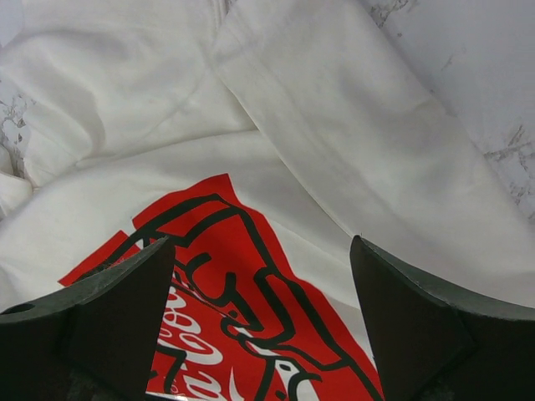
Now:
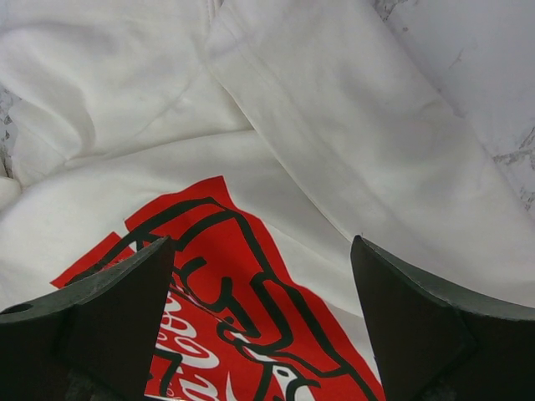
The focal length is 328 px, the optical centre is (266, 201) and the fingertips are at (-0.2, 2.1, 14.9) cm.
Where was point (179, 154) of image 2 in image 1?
[186, 154]
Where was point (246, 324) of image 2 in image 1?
[249, 318]
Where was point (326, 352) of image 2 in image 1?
[327, 345]
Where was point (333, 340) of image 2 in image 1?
[334, 332]
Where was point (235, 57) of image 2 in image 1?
[240, 61]
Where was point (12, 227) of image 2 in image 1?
[24, 227]
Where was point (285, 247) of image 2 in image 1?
[287, 242]
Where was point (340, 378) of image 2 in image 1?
[341, 371]
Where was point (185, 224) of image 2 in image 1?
[191, 221]
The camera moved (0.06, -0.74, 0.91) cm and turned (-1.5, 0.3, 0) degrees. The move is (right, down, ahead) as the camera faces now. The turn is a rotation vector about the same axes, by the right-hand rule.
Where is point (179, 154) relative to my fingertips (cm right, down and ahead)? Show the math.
In image 1: (186, 154)
Lens distortion: small
Corrected for the turn = (186, 154) rotated by (1.5, -0.3, 0) degrees = (184, 145)
Disparity in y = 145 - 154 = -9 px, too small to triangulate
Depth by eye ≈ 21.1 cm
Right of the camera = (x - centre x) × depth / focal length = (179 - 266) × 21.1 / 328 = -5.6 cm
Down from the camera = (y - centre y) × depth / focal length = (154 - 201) × 21.1 / 328 = -3.0 cm
Offset = (right, down, depth) - fingertips = (-5.6, -3.0, 21.1) - (-0.2, 2.1, 14.9) = (-5.4, -5.1, 6.2) cm
Between the fingers? no
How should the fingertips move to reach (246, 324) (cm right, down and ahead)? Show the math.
In image 1: (249, 318)
Lens distortion: small
Corrected for the turn = (249, 318) rotated by (1.5, -0.3, 0) degrees = (247, 308)
Disparity in y = 308 - 324 = -16 px
Pixels from centre = 308 - 201 = 107 px
Depth = (focal length × move down - pixels from centre × move ahead) / disparity = (328 × (-0.74) - 107 × 0.91) / (-16) = (-242.72 - 97.37) / (-16) = -340.09 / (-16) = 21.3 cm
Right of the camera = (x - centre x) × depth / focal length = (246 - 266) × 21.3 / 328 = -1.3 cm
Down from the camera = (y - centre y) × depth / focal length = (324 - 201) × 21.3 / 328 = 8.0 cm
Offset = (right, down, depth) - fingertips = (-1.3, 8.0, 21.3) - (-0.2, 2.1, 14.9) = (-1.1, 5.9, 6.4) cm
Between the fingers? no
